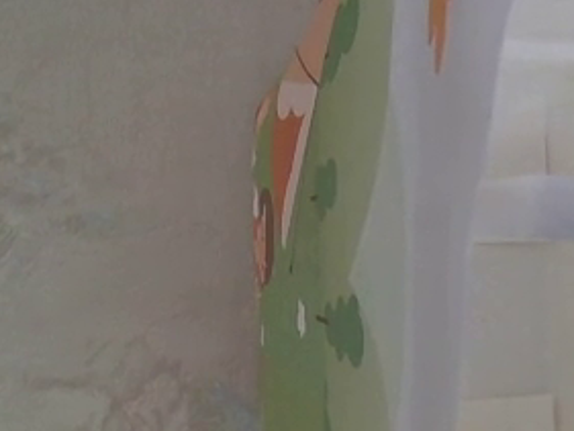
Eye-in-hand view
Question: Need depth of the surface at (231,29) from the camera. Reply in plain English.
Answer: About 33.8 cm.

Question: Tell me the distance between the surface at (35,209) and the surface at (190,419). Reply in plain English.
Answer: Roughly 10.3 cm.

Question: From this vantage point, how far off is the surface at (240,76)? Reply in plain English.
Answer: About 33.6 cm from the camera.

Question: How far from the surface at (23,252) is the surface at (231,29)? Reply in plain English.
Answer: approx 12.1 cm

